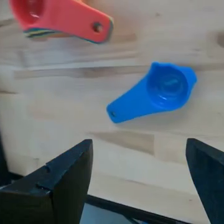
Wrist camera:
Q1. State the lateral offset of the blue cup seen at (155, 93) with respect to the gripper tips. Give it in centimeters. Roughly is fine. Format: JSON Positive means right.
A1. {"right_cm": 3}

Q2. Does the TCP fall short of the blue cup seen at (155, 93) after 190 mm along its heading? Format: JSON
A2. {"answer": false}

